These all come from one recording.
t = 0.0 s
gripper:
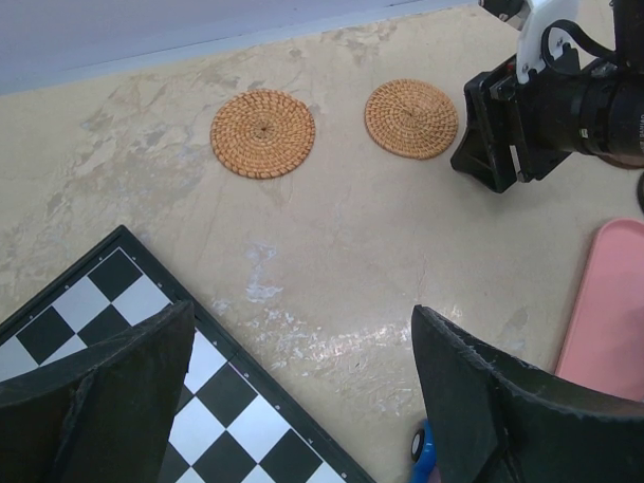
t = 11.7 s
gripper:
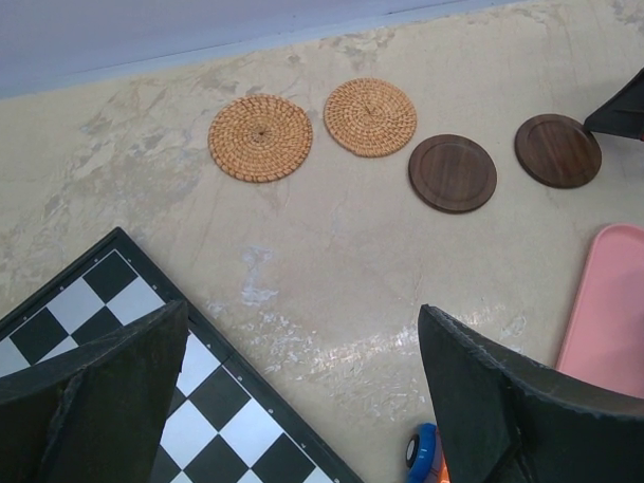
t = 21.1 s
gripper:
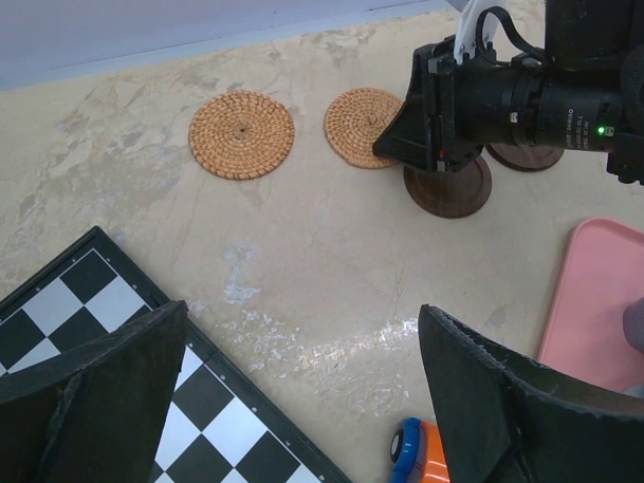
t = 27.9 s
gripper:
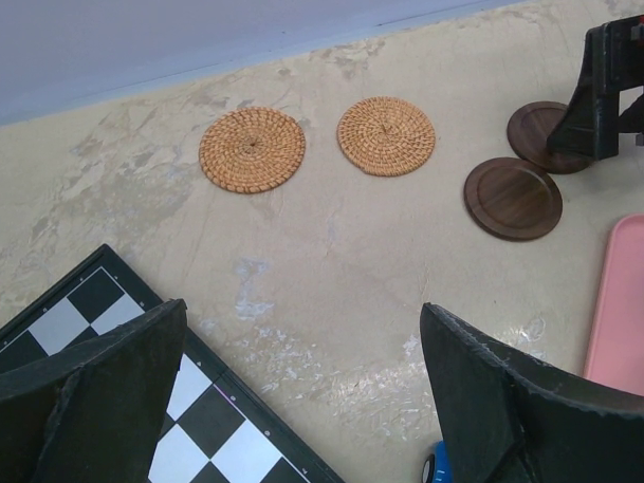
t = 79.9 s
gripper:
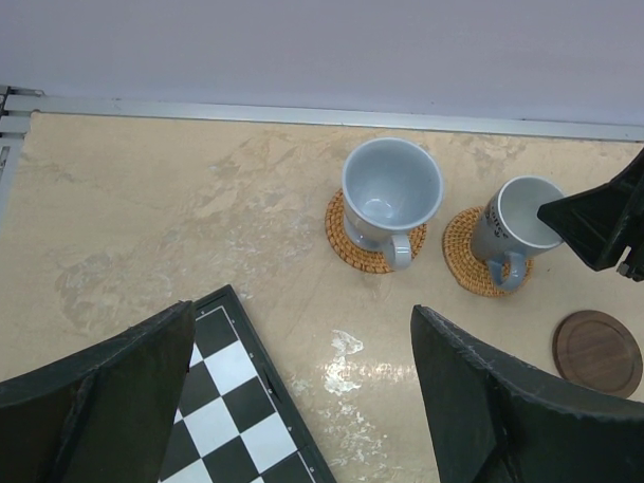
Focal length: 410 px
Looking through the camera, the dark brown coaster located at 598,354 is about 40.3 centimetres away.
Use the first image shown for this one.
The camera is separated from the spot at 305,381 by 34.8 centimetres.
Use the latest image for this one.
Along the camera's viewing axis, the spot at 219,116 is 48.2 centimetres out.
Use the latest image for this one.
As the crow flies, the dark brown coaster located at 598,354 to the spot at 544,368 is 5.8 centimetres.
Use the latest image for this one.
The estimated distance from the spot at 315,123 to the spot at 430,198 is 20.4 centimetres.
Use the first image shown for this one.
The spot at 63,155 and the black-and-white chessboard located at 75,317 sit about 17.8 centimetres from each other.
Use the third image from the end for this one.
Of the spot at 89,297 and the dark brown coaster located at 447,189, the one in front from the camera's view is the spot at 89,297.
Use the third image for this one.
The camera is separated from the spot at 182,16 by 46.6 centimetres.
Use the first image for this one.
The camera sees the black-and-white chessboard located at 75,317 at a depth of 34.2 centimetres.
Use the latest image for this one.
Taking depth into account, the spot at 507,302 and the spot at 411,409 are 14.8 centimetres apart.
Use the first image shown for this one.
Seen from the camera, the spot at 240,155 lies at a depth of 41.6 centimetres.
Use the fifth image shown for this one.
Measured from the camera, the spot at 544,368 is 40.1 centimetres away.
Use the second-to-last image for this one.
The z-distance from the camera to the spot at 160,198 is 40.0 centimetres.
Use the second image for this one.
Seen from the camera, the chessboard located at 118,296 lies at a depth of 34.9 centimetres.
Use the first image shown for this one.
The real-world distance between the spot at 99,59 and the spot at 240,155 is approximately 21.5 centimetres.
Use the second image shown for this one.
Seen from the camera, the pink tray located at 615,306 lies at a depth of 37.2 centimetres.
